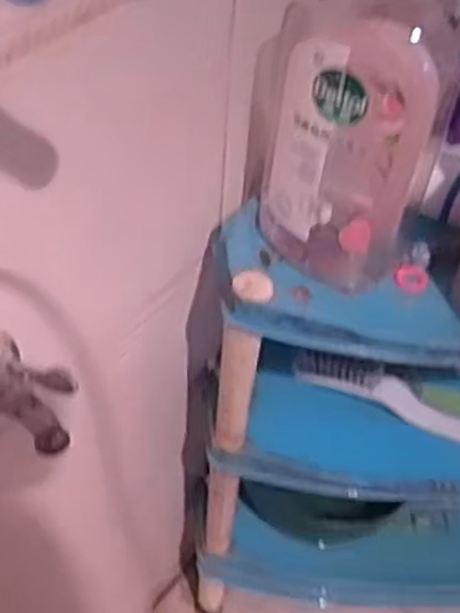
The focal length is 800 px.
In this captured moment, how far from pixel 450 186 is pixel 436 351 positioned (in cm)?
14.3

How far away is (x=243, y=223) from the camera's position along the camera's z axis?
0.625 metres

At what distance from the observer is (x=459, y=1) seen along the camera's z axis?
59.5cm

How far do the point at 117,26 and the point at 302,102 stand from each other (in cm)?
14.3

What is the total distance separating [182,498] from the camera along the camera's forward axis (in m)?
0.871

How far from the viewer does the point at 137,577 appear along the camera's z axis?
0.892 metres

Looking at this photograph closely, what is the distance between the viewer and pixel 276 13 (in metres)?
0.557

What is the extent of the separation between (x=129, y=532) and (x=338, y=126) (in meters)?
0.476

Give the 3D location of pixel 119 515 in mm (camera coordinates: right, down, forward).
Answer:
(-107, 197, 766)

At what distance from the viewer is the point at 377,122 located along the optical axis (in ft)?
1.641

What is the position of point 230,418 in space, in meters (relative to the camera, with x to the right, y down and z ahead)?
(-0.002, 0.091, 0.671)

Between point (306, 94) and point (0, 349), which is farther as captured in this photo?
point (306, 94)

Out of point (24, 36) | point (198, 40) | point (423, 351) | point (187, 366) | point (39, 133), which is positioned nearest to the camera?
point (24, 36)

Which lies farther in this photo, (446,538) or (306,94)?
(446,538)

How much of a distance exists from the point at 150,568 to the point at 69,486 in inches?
12.04

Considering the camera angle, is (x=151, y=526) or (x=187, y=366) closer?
(x=187, y=366)

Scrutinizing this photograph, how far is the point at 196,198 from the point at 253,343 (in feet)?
0.379

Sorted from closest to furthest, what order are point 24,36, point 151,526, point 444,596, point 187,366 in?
1. point 24,36
2. point 187,366
3. point 151,526
4. point 444,596

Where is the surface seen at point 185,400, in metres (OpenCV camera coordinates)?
(-0.043, 0.087, 0.752)

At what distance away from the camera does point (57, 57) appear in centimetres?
40.5

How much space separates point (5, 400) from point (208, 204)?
0.246m

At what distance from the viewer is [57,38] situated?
0.399m

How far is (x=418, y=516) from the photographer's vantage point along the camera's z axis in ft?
2.978
